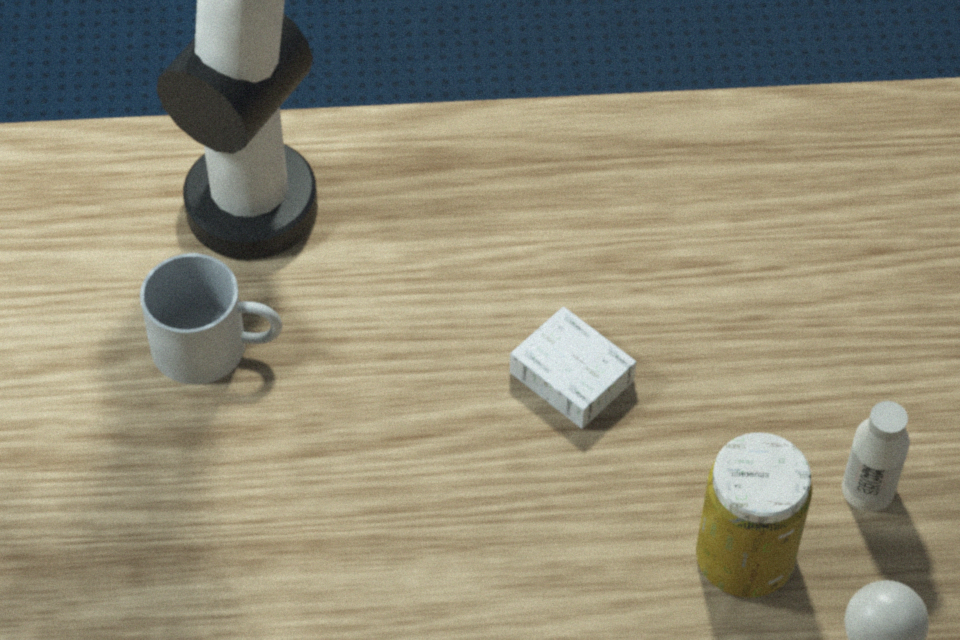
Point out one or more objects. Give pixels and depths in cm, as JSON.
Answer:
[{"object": "jar", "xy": [753, 515], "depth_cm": 173.4}, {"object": "bottle", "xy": [877, 458], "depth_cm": 182.3}]

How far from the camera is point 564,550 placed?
186.6cm

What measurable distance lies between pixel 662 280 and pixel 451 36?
3.599 ft

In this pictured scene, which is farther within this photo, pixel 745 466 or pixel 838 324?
pixel 838 324

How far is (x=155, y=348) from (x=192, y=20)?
1208 millimetres

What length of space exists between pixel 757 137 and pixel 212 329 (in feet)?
1.87

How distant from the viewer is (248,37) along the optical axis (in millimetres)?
1815

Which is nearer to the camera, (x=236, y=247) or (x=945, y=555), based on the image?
(x=945, y=555)

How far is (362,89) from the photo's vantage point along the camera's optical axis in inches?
117.71

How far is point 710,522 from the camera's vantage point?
1.78 meters

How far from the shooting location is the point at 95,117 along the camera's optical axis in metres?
2.96

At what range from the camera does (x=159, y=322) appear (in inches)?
74.73

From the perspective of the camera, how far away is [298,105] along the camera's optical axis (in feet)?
9.75

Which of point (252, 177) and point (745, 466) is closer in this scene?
point (745, 466)

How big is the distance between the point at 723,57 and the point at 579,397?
121.3 cm

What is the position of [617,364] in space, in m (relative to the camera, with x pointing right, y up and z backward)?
(0.119, -0.039, -1.936)

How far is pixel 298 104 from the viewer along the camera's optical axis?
2.97 m

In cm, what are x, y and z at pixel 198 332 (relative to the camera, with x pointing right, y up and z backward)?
(-23.9, -1.1, -189.5)
